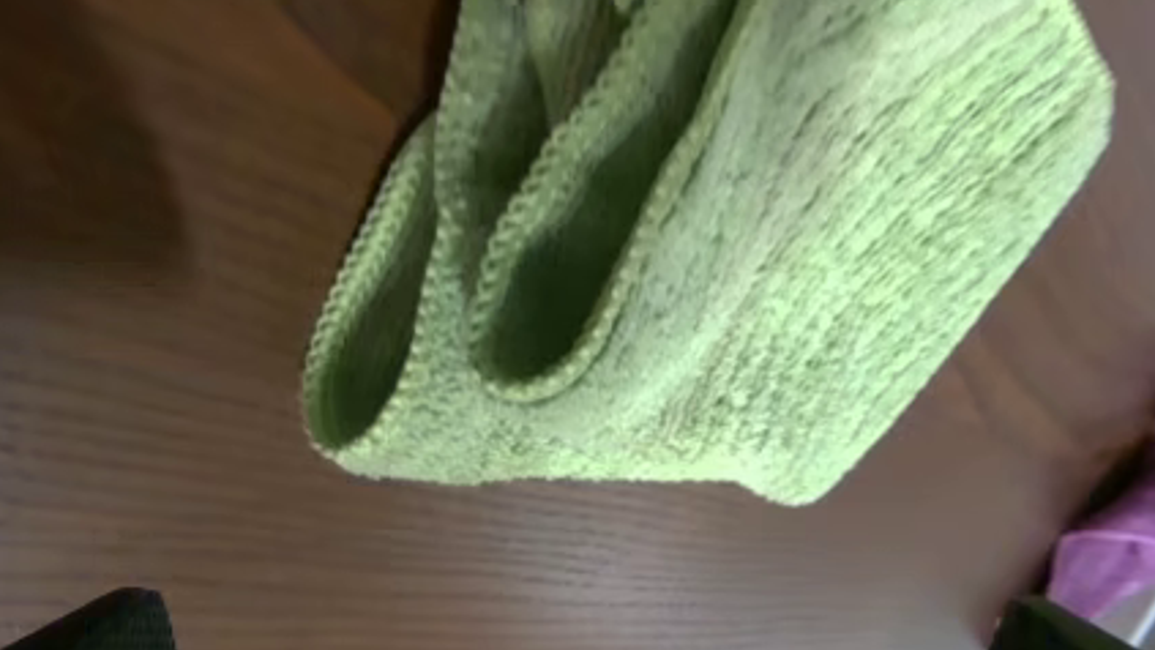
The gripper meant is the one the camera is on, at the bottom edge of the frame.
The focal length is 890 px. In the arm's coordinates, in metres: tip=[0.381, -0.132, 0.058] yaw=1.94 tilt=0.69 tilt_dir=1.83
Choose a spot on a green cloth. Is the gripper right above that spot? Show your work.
Green cloth: pixel (694, 195)
Going straight down, the gripper lands at: (323, 398)
Offset right in the picture ≈ 0.044 m
Offset up in the picture ≈ 0.031 m
Picture right, in the arm's axes = (cos(yaw), sin(yaw)) = (cos(1.94), sin(1.94)) = (-0.361, 0.933)
Picture up, in the arm's axes = (-sin(yaw), cos(yaw)) = (-0.933, -0.361)
Move = offset right × picture right + offset up × picture up = 0.044 × (-0.361, 0.933) + 0.031 × (-0.933, -0.361) = (-0.045, 0.030) m
New position = tip + move = (0.381, -0.132) + (-0.045, 0.030) = (0.336, -0.102) m
Length of the move = √((-0.045)² + 0.030²) = 0.054 m
Lined up (within 0.02 m)? 0.054 ≥ 0.02, so no
